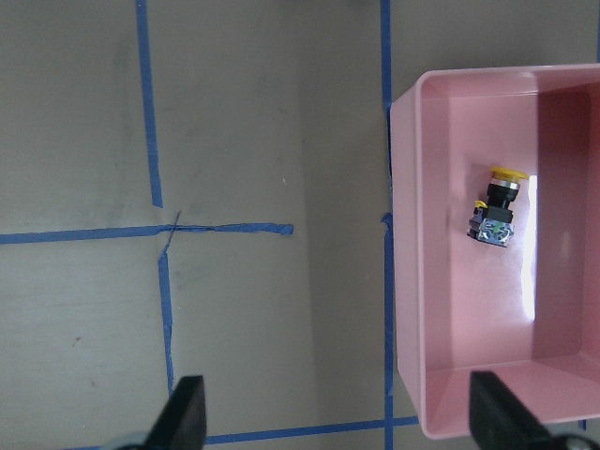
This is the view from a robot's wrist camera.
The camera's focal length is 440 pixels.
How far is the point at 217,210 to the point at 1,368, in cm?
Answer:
27.9 cm.
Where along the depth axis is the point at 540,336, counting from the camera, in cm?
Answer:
49.5 cm.
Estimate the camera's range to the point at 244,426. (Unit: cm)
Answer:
48.1 cm.
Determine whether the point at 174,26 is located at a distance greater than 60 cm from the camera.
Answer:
No.
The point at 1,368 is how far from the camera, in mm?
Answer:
448 mm.
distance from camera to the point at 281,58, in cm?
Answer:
42.6 cm.
